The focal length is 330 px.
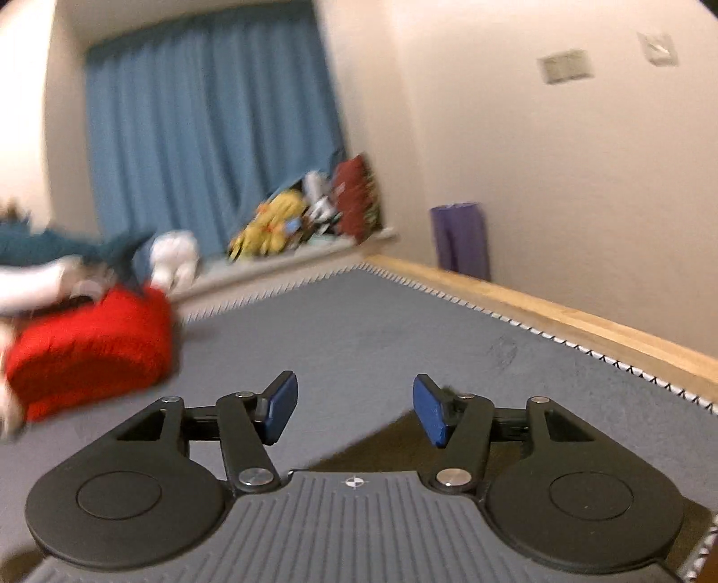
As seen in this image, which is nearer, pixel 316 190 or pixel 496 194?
pixel 496 194

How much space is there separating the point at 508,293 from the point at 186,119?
6.399ft

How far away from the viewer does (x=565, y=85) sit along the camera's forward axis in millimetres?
699

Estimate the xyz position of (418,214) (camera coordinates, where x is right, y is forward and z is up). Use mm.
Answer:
(286, 1522, 405)

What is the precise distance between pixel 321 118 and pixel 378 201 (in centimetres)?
88.7

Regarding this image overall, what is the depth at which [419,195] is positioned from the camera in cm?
150.0

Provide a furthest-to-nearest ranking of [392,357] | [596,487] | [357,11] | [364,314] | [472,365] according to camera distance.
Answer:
1. [357,11]
2. [364,314]
3. [392,357]
4. [472,365]
5. [596,487]

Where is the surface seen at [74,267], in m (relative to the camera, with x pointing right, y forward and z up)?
(-0.874, 0.762, 0.101)

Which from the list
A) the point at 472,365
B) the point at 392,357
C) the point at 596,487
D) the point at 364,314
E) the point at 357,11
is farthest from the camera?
the point at 357,11

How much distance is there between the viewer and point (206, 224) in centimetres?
180.6

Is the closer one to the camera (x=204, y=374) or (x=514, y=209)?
(x=204, y=374)

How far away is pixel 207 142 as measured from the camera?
5.517ft

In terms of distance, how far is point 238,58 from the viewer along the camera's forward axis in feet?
5.242

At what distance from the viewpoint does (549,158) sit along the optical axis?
870 millimetres

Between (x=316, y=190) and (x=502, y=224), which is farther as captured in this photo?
(x=316, y=190)

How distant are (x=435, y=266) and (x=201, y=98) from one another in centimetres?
168.2

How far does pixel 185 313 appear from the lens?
1.279m

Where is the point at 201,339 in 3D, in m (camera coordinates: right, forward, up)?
(-0.531, 1.052, -0.133)

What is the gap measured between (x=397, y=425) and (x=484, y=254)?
93.7cm

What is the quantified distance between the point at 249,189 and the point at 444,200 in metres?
1.119

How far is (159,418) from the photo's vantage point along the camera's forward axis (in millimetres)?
76

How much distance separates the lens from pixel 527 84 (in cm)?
81.4

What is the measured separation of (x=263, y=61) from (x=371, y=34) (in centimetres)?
81.4
